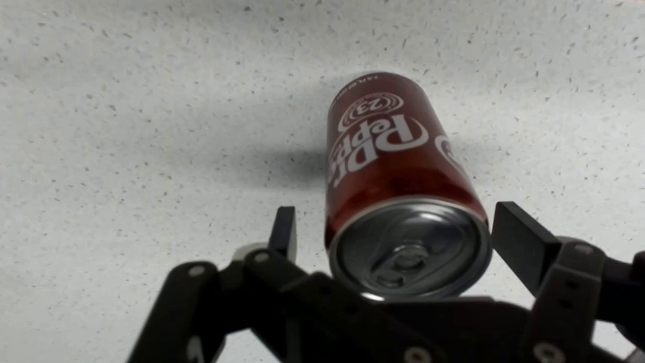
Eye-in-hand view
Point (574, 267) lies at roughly 10.0cm from the camera.
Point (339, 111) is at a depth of 17.4cm.
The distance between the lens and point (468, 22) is 17.9cm.
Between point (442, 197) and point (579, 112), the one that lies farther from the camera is point (579, 112).
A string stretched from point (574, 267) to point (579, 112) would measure 14.2cm.
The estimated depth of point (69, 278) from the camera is 28.9cm.
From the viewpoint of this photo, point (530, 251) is 12.9cm away.
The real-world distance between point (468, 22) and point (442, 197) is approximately 11.0cm.
